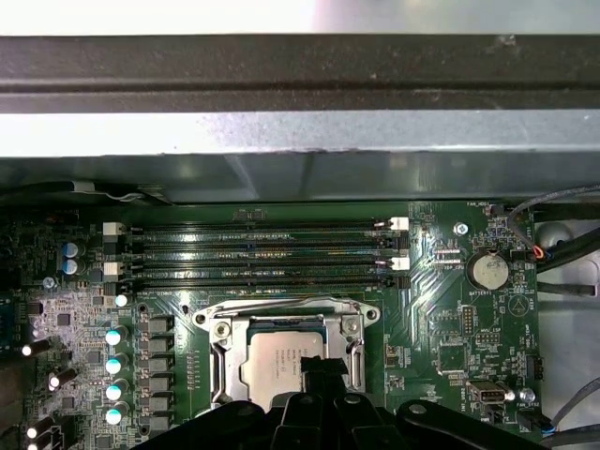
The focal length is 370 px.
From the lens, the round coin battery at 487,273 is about 20.2 centimeters away.
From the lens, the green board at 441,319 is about 20.7 centimeters away.
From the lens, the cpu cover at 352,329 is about 20.0 centimeters away.
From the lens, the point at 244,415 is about 10.3 centimeters away.
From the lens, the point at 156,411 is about 19.8 centimeters away.
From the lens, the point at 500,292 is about 20.9 centimeters away.
